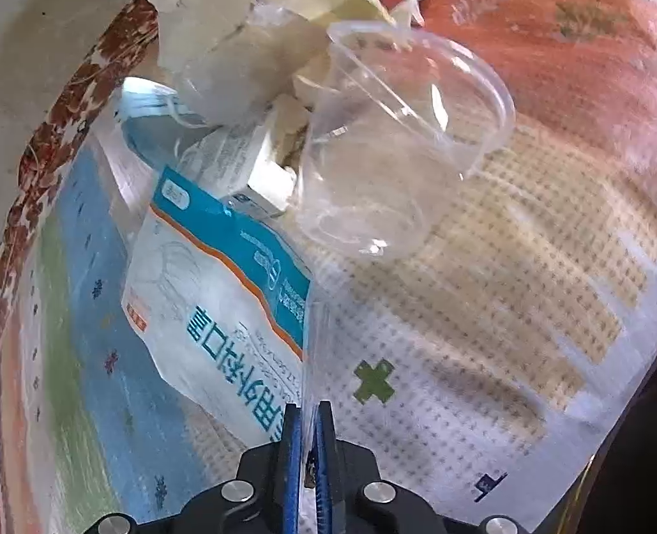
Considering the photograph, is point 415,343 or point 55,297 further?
point 55,297

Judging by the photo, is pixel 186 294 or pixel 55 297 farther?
pixel 55 297

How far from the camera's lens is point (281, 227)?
0.190 m

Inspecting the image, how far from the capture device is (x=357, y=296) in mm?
148

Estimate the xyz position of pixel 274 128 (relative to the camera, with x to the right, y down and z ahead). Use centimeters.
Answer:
(-2.7, -7.3, 19.6)

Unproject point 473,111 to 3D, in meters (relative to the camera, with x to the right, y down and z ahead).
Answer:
(0.057, -0.063, 0.140)

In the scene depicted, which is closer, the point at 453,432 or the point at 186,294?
the point at 453,432

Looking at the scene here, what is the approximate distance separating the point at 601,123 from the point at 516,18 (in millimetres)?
86

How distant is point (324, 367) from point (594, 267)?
0.345 feet

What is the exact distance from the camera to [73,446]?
0.273 metres

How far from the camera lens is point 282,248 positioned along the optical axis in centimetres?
17.0

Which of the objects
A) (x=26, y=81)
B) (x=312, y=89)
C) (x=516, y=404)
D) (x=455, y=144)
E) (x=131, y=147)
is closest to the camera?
(x=516, y=404)

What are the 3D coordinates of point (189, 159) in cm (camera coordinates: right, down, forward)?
(-9.1, -7.5, 24.6)

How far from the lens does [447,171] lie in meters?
0.143

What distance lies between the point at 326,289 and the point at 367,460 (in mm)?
80

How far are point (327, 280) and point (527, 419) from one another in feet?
0.302

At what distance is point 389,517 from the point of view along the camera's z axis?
6.4 centimetres

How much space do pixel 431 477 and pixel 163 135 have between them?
242 mm

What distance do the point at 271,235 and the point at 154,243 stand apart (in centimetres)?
9.1

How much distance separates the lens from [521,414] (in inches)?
4.32

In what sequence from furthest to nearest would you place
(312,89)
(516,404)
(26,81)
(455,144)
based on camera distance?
(26,81) > (312,89) > (455,144) > (516,404)

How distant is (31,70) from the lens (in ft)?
2.512

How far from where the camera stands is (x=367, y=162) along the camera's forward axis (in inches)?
6.10
